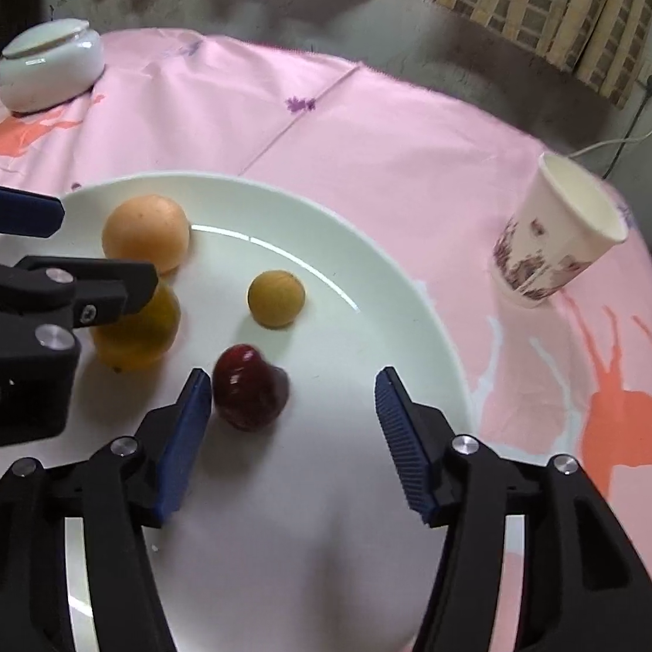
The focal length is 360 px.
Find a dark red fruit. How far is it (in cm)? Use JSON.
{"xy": [249, 389], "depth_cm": 12.5}
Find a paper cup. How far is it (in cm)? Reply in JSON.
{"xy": [565, 223], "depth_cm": 14.9}
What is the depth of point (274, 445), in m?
0.137
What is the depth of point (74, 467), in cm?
6.9
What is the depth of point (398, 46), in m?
0.710
